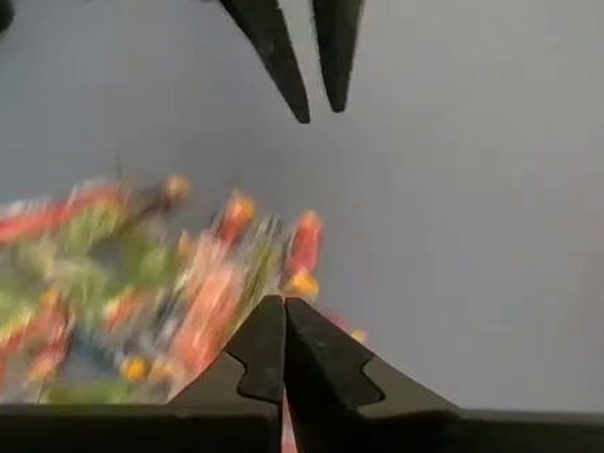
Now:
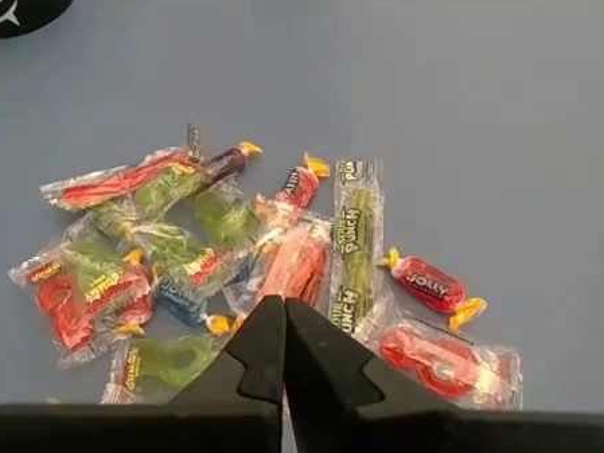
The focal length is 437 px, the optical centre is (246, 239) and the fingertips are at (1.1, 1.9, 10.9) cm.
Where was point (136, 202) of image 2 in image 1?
[57, 239]
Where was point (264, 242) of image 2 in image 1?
[186, 282]
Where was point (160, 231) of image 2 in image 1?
[79, 271]
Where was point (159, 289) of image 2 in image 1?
[74, 331]
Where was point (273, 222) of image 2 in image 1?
[197, 261]
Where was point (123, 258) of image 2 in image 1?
[38, 298]
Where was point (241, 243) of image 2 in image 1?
[162, 283]
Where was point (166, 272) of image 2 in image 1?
[82, 313]
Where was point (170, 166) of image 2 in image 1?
[95, 201]
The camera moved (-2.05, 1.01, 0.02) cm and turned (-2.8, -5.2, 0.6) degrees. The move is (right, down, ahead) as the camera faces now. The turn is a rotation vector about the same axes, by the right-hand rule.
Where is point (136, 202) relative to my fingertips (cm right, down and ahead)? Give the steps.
In image 1: (57, 239)
Lens distortion: small
Corrected for the turn = (57, 239) rotated by (2.8, 5.2, -0.6) degrees = (102, 220)
Parallax in x = 102 - 136 = -34 px
Pixels from centre = 102 - 246 = -144 px
Depth = (focal length * move right - pixels from centre * move ahead) / parallax = (437 * (-2.05) - (-144) * 0.02) / (-34) = (-895.85 - (-2.88)) / (-34) = -892.97 / (-34) = 26.3 cm
Right of the camera = (x - centre x) * depth / focal length = (136 - 246) * 26.3 / 437 = -6.6 cm
Down from the camera = (y - centre y) * depth / focal length = (202 - 239) * 26.3 / 437 = -2.2 cm
From the fingertips = (right, down, depth) - fingertips = (-6.6, -2.2, 26.3) - (1.1, 1.9, 10.9) = (-7.7, -4.1, 15.4) cm
Would closing now pinch that exact spot? no
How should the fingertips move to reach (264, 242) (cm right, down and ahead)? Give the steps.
In image 1: (186, 282)
Lens distortion: small
Corrected for the turn = (186, 282) rotated by (2.8, 5.2, -0.6) degrees = (227, 261)
Parallax in x = 227 - 264 = -37 px
Pixels from centre = 227 - 246 = -19 px
Depth = (focal length * move right - pixels from centre * move ahead) / parallax = (437 * (-2.05) - (-19) * 0.02) / (-37) = (-895.85 - (-0.38)) / (-37) = -895.47 / (-37) = 24.2 cm
Right of the camera = (x - centre x) * depth / focal length = (264 - 246) * 24.2 / 437 = 1.0 cm
Down from the camera = (y - centre y) * depth / focal length = (242 - 239) * 24.2 / 437 = 0.2 cm
From the fingertips = (right, down, depth) - fingertips = (1.0, 0.2, 24.2) - (1.1, 1.9, 10.9) = (-0.1, -1.7, 13.3) cm
Would closing now pinch that exact spot? no
